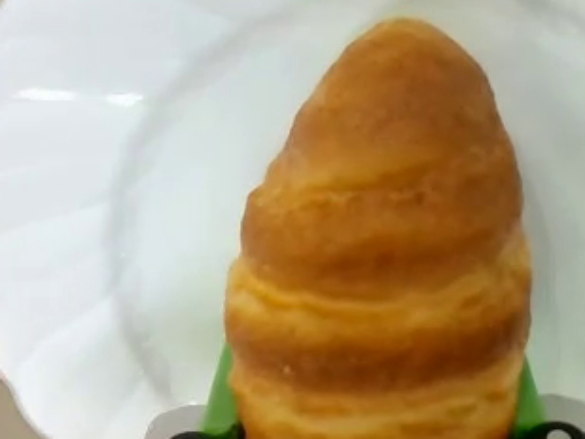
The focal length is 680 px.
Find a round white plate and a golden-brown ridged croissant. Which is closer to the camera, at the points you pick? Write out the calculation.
Round white plate: at (97, 142), depth ≈ 13.5 cm
Golden-brown ridged croissant: at (381, 275), depth ≈ 10.3 cm
Depths: 10.3 < 13.5
Closer to the camera: golden-brown ridged croissant
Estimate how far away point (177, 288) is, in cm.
15.0
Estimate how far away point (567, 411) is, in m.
0.112
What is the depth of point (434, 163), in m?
0.103
